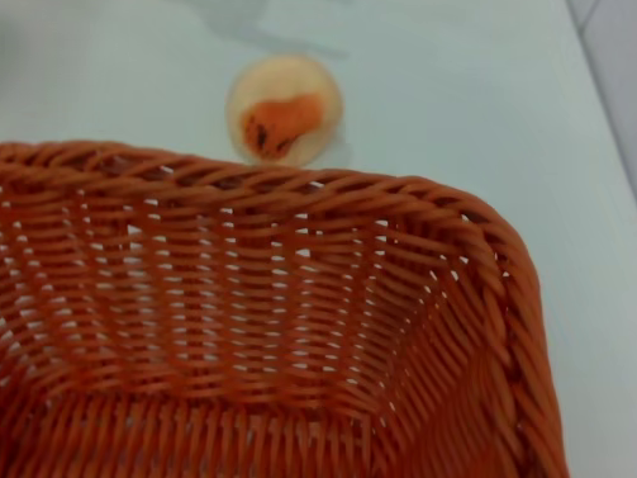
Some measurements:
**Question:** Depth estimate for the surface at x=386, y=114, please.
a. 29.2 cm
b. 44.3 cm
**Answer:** b

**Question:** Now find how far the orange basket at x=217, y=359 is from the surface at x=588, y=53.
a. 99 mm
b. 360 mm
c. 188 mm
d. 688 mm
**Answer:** b

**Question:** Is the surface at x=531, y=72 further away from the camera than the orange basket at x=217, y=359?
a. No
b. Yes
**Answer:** b

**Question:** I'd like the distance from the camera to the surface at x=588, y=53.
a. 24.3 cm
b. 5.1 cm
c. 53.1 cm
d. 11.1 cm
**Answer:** c

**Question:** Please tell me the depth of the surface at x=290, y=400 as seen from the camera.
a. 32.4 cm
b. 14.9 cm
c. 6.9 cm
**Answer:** a

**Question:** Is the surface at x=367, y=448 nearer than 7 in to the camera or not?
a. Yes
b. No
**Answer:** b

